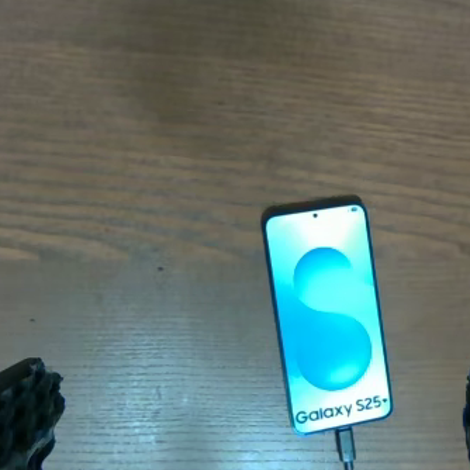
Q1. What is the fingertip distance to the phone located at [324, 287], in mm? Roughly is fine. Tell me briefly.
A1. Roughly 228 millimetres.

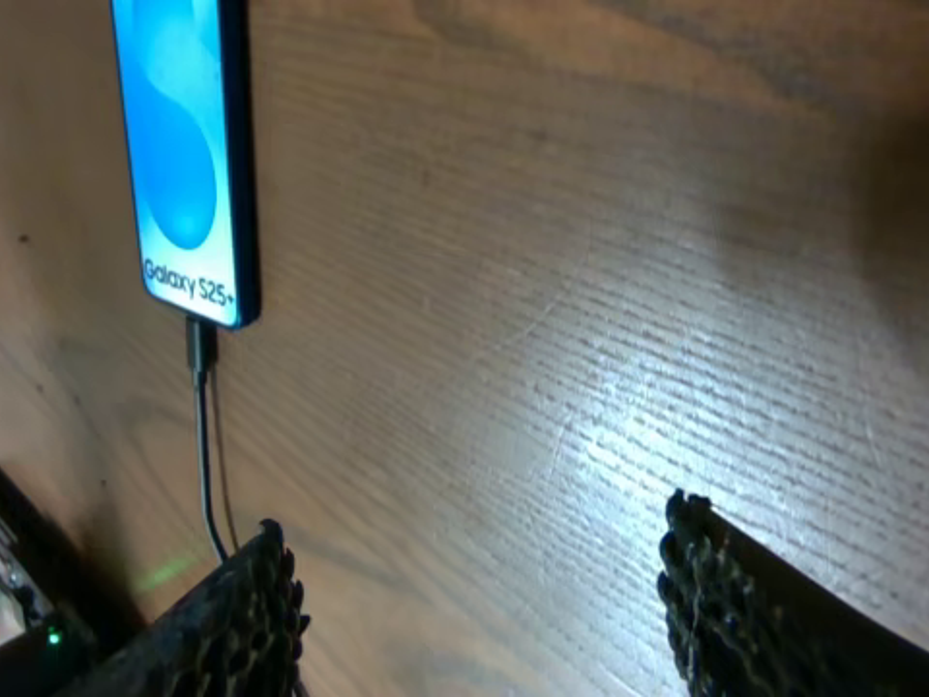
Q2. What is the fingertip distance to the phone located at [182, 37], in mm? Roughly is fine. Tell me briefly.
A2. Roughly 209 millimetres.

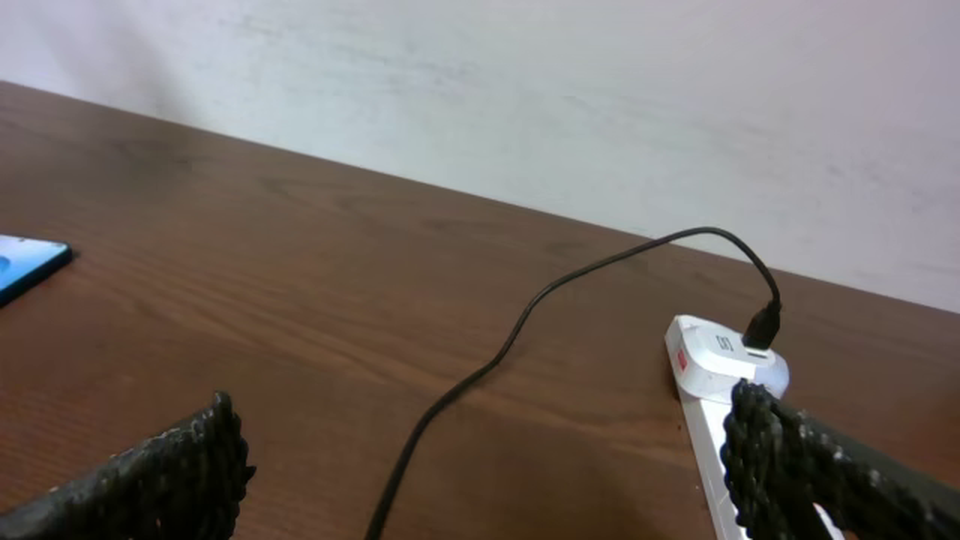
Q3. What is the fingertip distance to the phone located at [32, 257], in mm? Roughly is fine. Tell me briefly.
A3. Roughly 431 millimetres.

